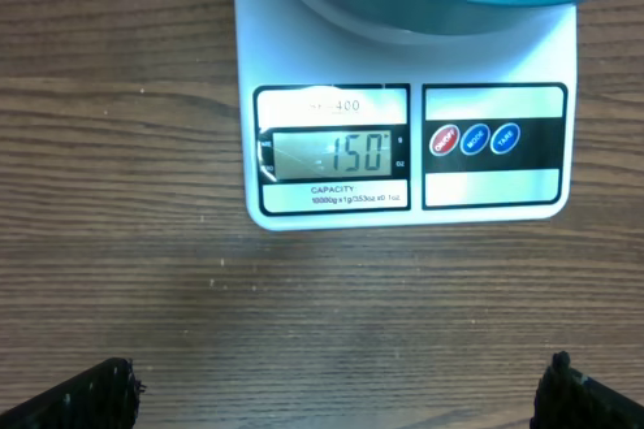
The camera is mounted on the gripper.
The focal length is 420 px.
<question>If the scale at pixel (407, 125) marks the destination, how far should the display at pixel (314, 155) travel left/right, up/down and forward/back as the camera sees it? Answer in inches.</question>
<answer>right: 1.6 inches, up: 0.5 inches, forward: 0.1 inches</answer>
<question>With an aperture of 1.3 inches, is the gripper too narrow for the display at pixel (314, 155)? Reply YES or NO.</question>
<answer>NO</answer>
